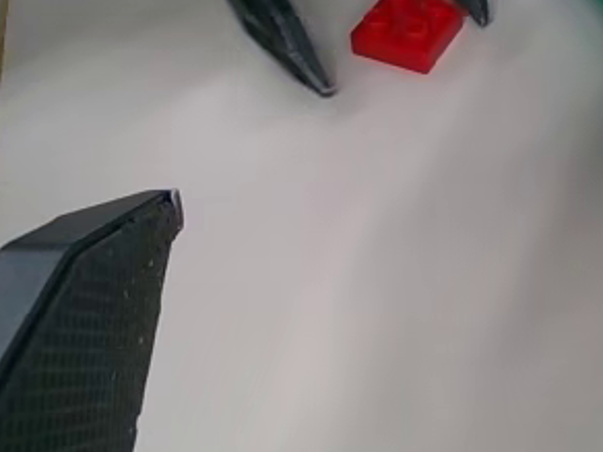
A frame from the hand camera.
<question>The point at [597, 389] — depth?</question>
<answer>20.8 centimeters.</answer>
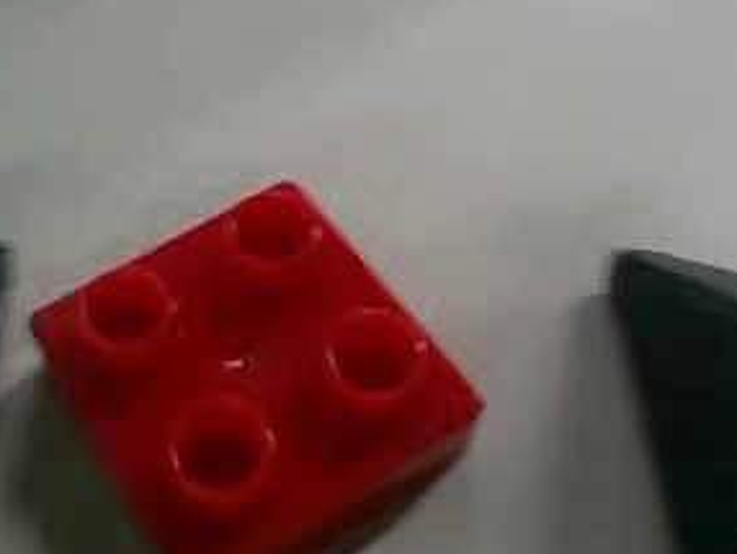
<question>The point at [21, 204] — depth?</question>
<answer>10.8 centimeters.</answer>
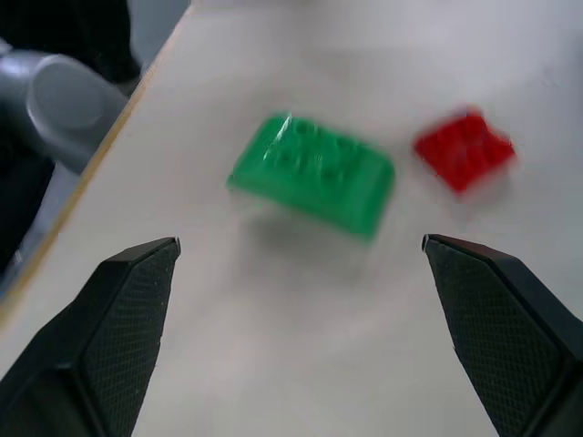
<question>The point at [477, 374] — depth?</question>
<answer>7.7 centimeters.</answer>
